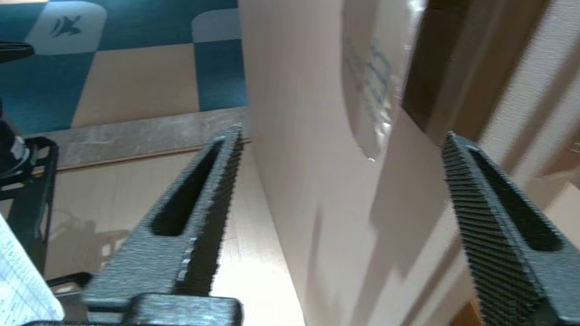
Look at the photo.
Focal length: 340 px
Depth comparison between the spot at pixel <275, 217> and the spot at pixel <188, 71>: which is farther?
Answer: The spot at pixel <188, 71>.
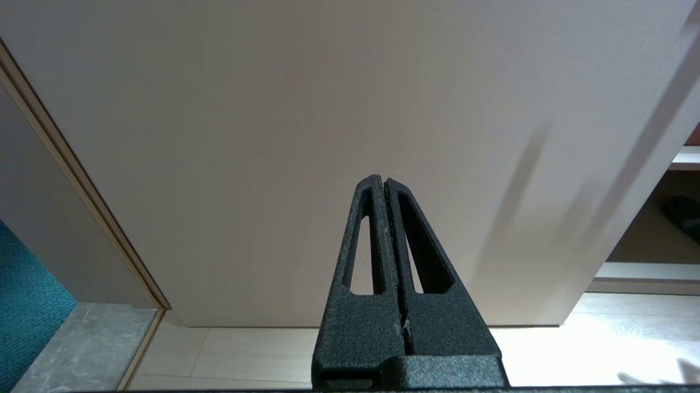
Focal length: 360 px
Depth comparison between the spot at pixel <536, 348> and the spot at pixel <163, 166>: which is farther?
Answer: The spot at pixel <536, 348>.
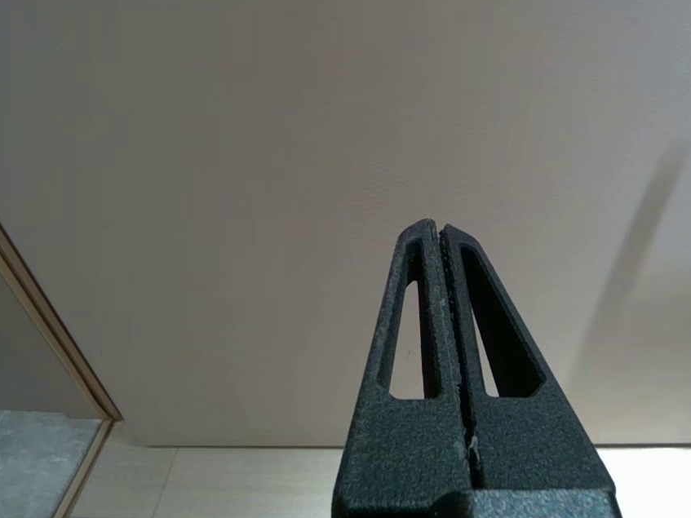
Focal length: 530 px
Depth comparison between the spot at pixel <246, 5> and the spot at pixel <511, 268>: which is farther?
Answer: The spot at pixel <511, 268>.
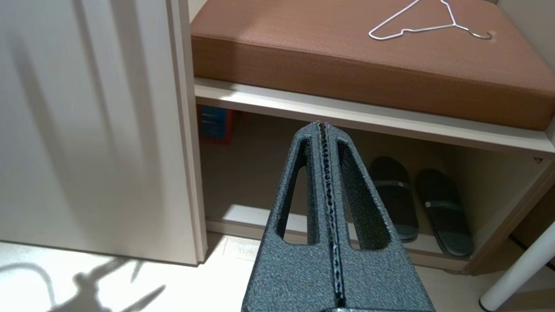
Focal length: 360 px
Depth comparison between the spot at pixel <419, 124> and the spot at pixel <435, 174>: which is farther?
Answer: The spot at pixel <435, 174>.
